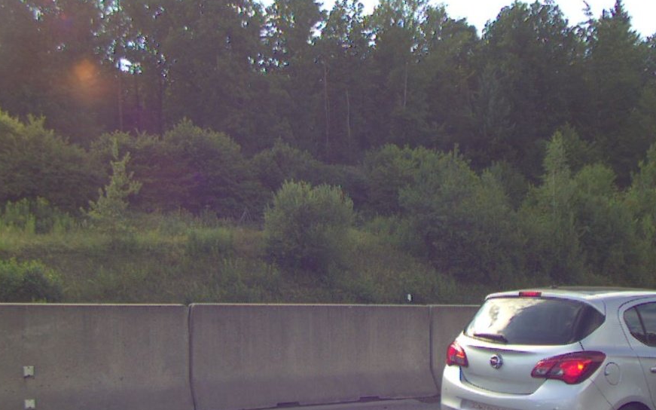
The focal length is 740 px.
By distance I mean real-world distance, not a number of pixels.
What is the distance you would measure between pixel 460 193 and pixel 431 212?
644 centimetres

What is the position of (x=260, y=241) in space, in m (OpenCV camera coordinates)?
(-3.27, 1.70, 35.66)

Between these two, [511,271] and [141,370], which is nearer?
[141,370]

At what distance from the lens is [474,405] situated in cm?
599

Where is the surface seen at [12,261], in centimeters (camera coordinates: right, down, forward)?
(-1138, 193, 2605)

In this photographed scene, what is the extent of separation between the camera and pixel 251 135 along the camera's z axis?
65630 mm

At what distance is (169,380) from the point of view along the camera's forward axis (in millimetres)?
7940

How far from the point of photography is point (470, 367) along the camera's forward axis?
6.17m

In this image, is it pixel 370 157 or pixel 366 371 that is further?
pixel 370 157

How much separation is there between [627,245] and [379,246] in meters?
17.3

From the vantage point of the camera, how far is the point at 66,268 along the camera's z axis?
2867cm

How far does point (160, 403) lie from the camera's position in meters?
7.69

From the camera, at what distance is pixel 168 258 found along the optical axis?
31904 mm

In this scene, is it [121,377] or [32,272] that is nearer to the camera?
[121,377]

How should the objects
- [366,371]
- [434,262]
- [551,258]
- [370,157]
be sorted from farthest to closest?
[370,157] → [551,258] → [434,262] → [366,371]

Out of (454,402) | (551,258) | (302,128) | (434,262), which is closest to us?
(454,402)

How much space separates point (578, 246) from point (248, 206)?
20.6 meters

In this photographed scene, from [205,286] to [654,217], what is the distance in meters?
34.3

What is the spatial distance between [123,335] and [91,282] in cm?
2181

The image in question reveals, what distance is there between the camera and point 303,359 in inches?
352

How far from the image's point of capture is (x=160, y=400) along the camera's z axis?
304 inches

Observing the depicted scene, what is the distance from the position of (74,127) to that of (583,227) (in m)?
41.5

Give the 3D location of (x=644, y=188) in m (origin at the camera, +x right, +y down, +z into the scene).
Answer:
(22.10, -1.01, 53.78)
